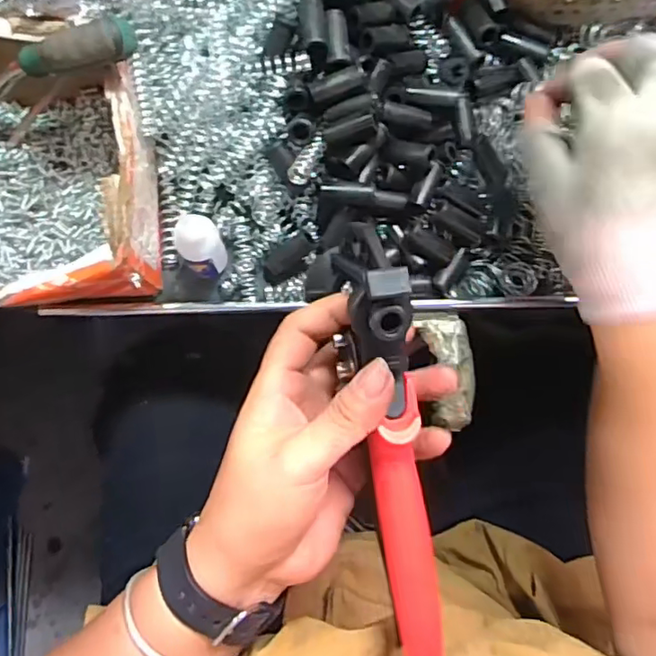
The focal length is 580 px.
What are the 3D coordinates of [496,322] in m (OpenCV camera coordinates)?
(0.171, -0.006, 0.587)

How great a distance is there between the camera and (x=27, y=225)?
1.179 ft

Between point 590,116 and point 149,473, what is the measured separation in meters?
0.400

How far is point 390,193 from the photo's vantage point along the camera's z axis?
373 mm

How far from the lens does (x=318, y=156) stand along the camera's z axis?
1.209 ft

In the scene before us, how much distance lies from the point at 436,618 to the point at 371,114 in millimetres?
274

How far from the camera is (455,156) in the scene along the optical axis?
0.378m

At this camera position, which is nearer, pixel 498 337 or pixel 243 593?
pixel 243 593

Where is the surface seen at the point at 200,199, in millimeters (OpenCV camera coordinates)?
(-81, -82, 373)

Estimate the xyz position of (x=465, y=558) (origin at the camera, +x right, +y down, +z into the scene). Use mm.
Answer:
(122, 205, 510)

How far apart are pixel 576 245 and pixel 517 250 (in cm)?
9.5

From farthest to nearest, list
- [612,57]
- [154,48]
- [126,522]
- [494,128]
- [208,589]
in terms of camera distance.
[126,522] → [494,128] → [154,48] → [612,57] → [208,589]

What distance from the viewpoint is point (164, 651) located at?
0.271 metres

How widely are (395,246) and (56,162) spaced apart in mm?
224

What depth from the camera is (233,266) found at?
37.5 cm

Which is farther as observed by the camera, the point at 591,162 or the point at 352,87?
the point at 352,87

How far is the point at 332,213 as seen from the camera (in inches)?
14.85

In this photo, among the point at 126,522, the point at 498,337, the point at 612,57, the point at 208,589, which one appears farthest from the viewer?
the point at 498,337

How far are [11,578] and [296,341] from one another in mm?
824

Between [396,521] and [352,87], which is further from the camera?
[352,87]

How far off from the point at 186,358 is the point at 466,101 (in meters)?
0.295

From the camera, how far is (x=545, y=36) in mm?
400

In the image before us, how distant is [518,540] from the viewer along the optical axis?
48.4cm
